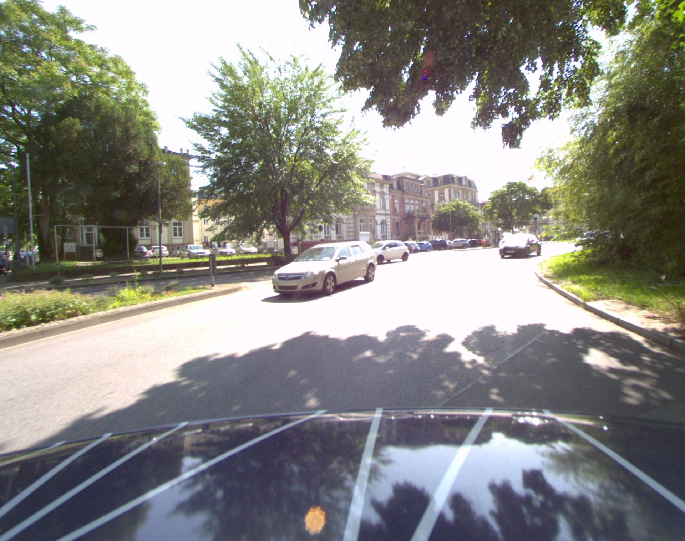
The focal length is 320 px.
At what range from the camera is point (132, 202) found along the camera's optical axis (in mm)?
24673

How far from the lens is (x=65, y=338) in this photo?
6.89 m

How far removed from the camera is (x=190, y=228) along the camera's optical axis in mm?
46975

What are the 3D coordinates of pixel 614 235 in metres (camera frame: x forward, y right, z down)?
(9.55, 8.92, -1.14)

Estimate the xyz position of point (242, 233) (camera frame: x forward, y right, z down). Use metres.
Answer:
(22.84, -6.51, -2.59)

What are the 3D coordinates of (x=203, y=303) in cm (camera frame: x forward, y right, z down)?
(999, -388, 90)

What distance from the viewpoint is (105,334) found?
23.4ft

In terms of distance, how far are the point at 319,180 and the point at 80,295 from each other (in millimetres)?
16871

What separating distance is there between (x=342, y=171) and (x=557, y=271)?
17665mm

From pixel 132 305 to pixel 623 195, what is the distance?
1345 cm

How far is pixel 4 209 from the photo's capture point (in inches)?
1400

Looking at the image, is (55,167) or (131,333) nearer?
(131,333)

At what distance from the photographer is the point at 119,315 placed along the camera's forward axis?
326 inches

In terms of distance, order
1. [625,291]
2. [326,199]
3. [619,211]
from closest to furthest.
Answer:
[625,291], [619,211], [326,199]

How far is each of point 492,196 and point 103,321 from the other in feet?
166

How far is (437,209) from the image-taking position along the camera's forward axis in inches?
2714

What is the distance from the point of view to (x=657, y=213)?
7167 millimetres

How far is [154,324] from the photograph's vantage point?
7.82 meters

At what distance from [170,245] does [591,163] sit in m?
46.9

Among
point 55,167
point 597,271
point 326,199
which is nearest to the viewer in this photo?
point 597,271

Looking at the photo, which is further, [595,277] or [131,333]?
[595,277]

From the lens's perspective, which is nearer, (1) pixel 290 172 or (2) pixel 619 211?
(2) pixel 619 211

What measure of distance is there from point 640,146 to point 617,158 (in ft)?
6.13
